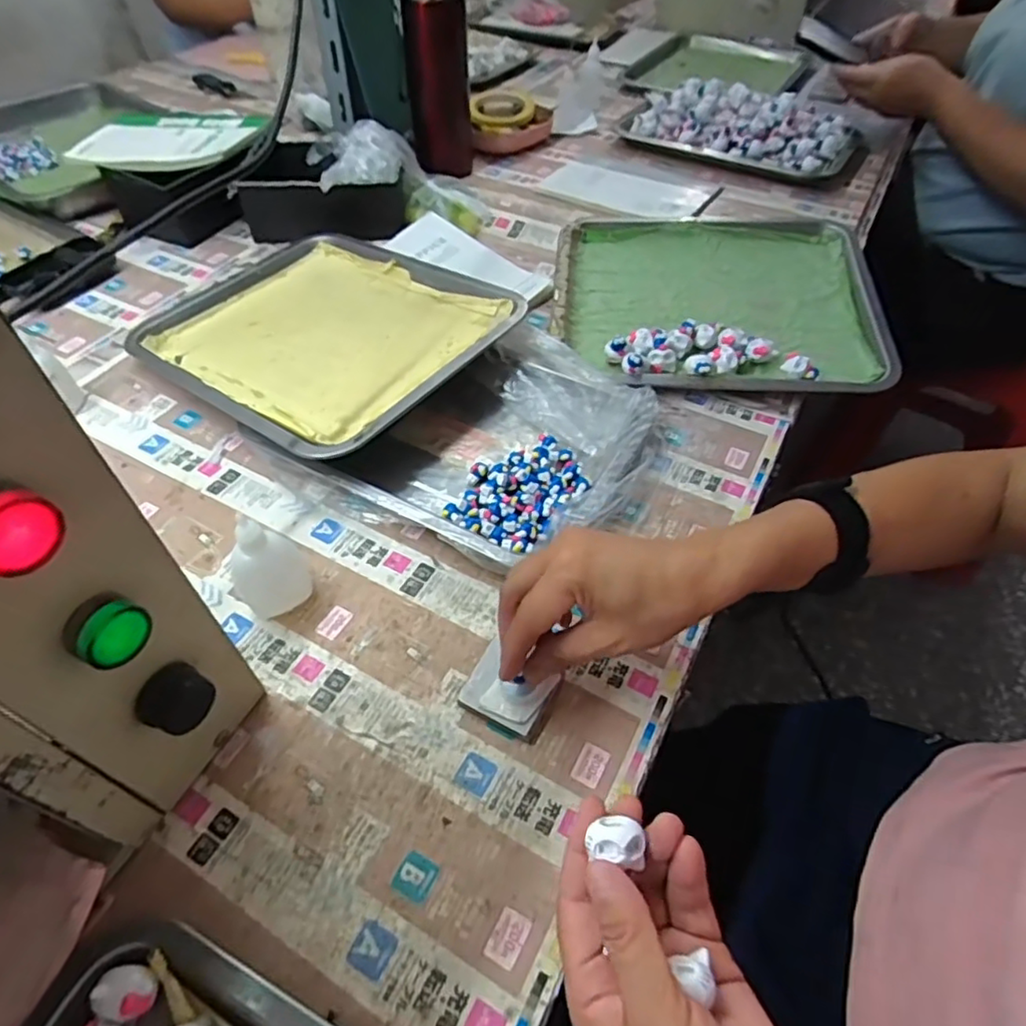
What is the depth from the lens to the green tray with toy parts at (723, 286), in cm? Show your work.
Opposite edges: (549, 328), (888, 328)
Actual size across the line of sight ≈ 34.4 cm
Size in the image = 888 − 549 = 339 px
Focal length ≈ 630 px
Depth = focal length × actual size / size in the image = 630 × 34.4 / 339 = 63.9 cm
